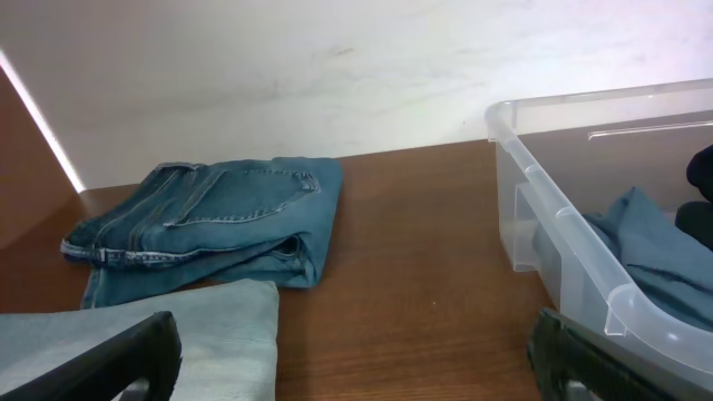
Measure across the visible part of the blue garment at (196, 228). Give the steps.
True size ≈ 29.3 cm
Edges: (63, 241), (333, 216)
Size in the image = sqrt((333 - 63)^2 + (241 - 216)^2) = 271 px
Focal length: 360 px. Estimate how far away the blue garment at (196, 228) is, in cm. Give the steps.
Depth = focal length * true size / size in the image = 360 * 29.3 / 271 = 38.9 cm
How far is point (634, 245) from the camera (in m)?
0.25
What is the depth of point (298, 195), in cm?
42.4
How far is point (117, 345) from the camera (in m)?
0.07
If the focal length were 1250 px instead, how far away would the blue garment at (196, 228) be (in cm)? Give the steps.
Depth = focal length * true size / size in the image = 1250 * 29.3 / 271 = 135.1 cm
